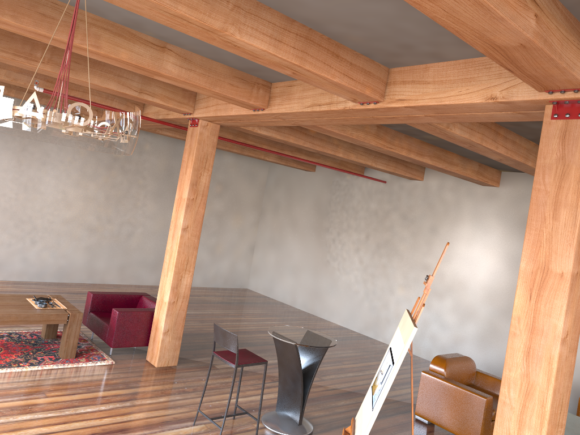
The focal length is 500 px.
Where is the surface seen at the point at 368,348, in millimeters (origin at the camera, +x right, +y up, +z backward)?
(1381, -2717, -8833)

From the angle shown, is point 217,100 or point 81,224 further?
point 81,224

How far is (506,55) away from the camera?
2.52 meters

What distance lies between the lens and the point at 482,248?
8.30 metres

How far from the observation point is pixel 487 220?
27.3 ft

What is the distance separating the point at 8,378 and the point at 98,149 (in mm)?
3530

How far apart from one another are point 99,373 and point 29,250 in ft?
15.6

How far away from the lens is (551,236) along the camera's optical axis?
2942 mm

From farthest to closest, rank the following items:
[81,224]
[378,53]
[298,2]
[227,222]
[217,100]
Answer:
[227,222], [81,224], [217,100], [378,53], [298,2]

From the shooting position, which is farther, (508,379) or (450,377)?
(450,377)

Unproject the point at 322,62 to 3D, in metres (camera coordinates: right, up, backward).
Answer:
(0.22, 0.90, -3.44)

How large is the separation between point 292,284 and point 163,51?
8.12m

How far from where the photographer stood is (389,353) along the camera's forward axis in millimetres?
3718

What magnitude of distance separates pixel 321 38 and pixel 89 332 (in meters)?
5.58

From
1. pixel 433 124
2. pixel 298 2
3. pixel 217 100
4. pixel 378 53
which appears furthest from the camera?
pixel 217 100

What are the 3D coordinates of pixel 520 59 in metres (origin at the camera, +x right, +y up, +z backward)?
(1.16, 0.68, -2.53)

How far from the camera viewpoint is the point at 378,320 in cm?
964

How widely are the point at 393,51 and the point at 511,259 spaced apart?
5.59 m

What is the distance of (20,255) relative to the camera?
929 centimetres

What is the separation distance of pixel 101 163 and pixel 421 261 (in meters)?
6.53

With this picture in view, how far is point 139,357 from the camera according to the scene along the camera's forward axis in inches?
251

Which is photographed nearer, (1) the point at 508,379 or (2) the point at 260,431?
(1) the point at 508,379

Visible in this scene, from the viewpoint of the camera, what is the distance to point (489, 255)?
820cm
